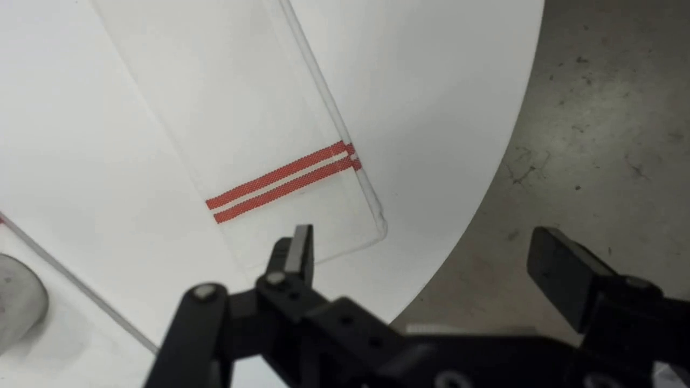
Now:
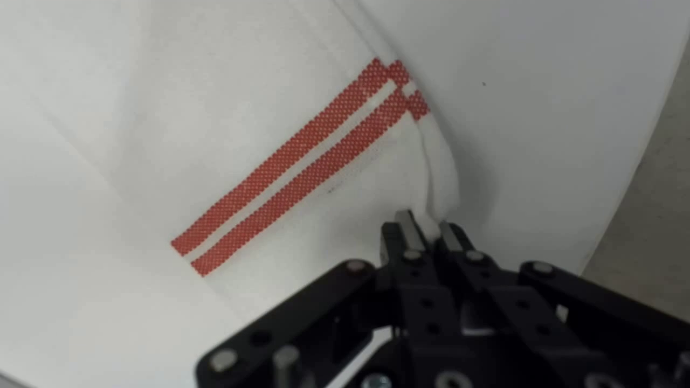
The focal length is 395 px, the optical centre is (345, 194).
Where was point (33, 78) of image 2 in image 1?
[179, 128]
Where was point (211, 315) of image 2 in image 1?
[226, 271]
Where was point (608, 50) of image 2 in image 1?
[454, 196]
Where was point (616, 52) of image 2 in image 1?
[457, 198]
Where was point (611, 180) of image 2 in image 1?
[444, 252]
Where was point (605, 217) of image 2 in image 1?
[438, 268]
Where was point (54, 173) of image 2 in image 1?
[166, 175]
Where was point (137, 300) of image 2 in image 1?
[185, 253]
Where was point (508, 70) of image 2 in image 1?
[411, 192]
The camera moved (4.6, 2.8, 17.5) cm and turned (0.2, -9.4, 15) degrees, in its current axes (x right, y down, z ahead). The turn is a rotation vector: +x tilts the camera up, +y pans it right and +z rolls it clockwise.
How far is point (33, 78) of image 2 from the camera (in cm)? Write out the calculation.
In image 1: (179, 128)
Lens distortion: small
Corrected for the turn = (179, 128) rotated by (-0.2, 9.4, -15) degrees = (240, 168)
Disparity in x = 240 − 33 = 207 px
Pixels from centre = 240 − 345 = -105 px
Depth = (focal length × move right − pixels from centre × move ahead) ÷ disparity = (395 × 4.6 − (-105) × 17.5) ÷ 207 = (1817 − (-1837.5)) ÷ 207 = 3654.5 ÷ 207 = 17.7 cm
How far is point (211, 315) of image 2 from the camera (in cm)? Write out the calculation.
In image 1: (226, 271)
Lens distortion: small
Corrected for the turn = (226, 271) rotated by (-0.2, 9.4, -15) degrees = (316, 289)
Disparity in x = 316 − 211 = 105 px
Pixels from centre = 316 − 345 = -29 px
Depth = (focal length × move right − pixels from centre × move ahead) ÷ disparity = (395 × 4.6 − (-29) × 17.5) ÷ 105 = (1817 − (-507.5)) ÷ 105 = 2324.5 ÷ 105 = 22.1 cm
